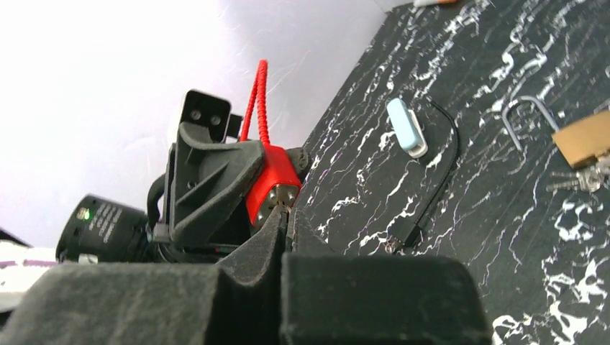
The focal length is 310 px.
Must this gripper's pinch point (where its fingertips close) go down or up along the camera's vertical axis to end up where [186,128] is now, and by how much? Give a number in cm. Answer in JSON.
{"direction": "up", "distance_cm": 5.3}

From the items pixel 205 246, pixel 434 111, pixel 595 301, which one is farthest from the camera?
pixel 434 111

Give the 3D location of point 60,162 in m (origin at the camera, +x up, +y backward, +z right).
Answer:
(0.027, -0.616, -0.489)

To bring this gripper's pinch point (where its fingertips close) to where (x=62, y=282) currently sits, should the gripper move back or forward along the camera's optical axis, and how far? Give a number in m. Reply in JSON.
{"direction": "back", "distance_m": 0.117}

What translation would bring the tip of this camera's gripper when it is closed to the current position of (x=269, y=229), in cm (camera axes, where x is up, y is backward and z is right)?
(-0.1, 4.1, -0.5)

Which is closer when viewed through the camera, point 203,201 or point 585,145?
point 203,201

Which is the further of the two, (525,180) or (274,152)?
(525,180)

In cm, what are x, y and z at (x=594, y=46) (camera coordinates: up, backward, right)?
(15.6, -37.2, 34.7)

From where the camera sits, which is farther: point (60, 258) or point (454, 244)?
point (454, 244)

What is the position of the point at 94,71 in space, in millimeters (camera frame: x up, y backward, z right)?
(203, -601, -411)

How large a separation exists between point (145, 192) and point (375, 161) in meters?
0.513

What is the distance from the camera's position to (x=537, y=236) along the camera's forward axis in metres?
0.320

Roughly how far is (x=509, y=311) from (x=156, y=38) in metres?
0.732

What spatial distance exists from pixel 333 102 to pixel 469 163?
0.426m

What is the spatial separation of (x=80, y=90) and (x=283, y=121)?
0.432 m

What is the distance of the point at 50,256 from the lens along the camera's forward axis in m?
0.347

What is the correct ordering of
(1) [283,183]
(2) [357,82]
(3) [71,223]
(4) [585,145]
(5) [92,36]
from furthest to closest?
(2) [357,82] > (5) [92,36] > (4) [585,145] > (3) [71,223] > (1) [283,183]

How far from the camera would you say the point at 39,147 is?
595mm

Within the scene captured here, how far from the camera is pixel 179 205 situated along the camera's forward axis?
0.194 meters

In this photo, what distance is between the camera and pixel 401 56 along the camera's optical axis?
0.660 metres

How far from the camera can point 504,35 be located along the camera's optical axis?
0.481 m

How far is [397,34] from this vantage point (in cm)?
71.5

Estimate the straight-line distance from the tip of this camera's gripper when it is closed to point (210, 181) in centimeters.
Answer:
6.5

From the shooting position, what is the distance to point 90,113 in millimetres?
616

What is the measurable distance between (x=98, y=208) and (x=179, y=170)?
96mm

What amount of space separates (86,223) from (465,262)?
38.2 cm

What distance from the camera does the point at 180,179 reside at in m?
0.209
